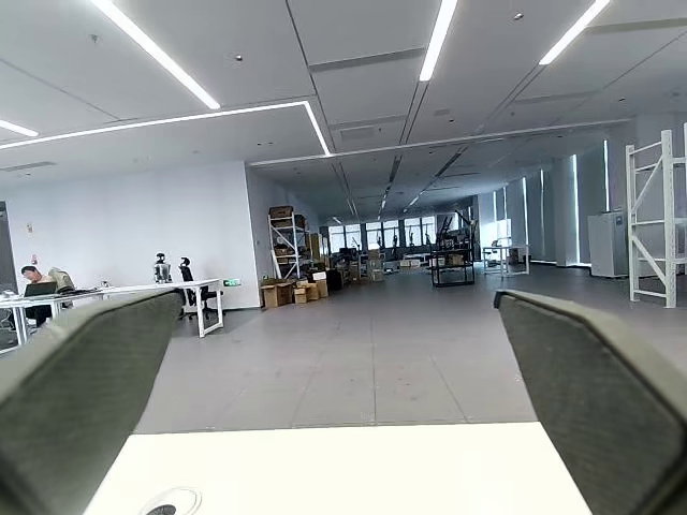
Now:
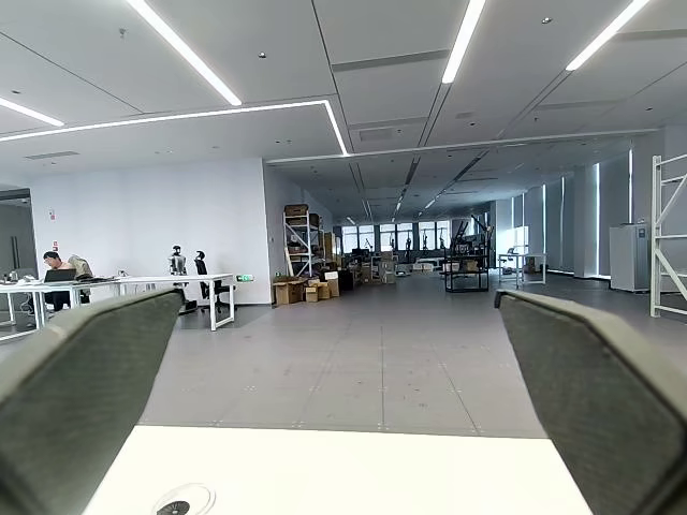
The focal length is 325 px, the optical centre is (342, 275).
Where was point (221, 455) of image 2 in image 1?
[209, 457]
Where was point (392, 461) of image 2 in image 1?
[376, 452]
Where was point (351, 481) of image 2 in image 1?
[336, 473]
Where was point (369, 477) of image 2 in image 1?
[354, 468]
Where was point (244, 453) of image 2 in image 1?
[231, 453]
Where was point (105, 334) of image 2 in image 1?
on the gripper
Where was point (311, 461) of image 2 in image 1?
[298, 457]
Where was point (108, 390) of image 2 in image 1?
on the gripper
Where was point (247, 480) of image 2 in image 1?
[235, 479]
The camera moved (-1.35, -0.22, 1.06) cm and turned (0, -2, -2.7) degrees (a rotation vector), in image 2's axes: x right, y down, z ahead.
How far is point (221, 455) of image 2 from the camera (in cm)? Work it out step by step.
Same point in image 1: (209, 457)
Lens distortion: small
Without the rotation = (209, 457) rotated by (0, 2, 2.7) degrees = (214, 448)
Shift in x = 214 - 221 = -7 px, too small to triangulate
Depth by eye ≈ 40.7 cm
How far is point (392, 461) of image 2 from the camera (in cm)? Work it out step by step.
Same point in image 1: (376, 452)
Lens distortion: small
Without the rotation = (376, 452) rotated by (0, 2, 2.7) degrees = (379, 454)
Shift in x = 379 - 392 = -13 px
Pixels from centre = 379 - 342 = 37 px
Depth = (focal length * move right - pixels from centre * move ahead) / shift = (325 * (-1.35) - 37 * 1.06) / (-13) = (-438.75 - 39.22) / (-13) = -477.97 / (-13) = 36.8 cm
